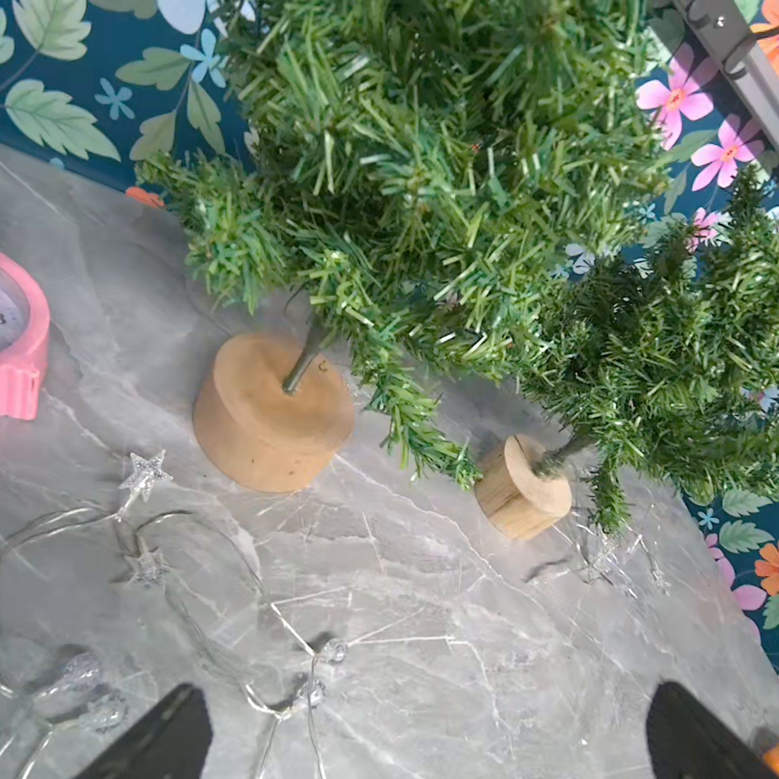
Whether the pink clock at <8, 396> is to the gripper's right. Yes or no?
No

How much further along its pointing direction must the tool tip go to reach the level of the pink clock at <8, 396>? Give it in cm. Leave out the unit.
19.1

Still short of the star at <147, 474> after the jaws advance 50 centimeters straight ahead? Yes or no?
No

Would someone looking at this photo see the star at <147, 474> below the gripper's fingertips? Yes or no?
No

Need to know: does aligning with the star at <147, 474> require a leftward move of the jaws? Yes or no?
Yes

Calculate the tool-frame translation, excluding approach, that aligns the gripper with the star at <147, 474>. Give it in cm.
left by 18.7 / down by 7.4

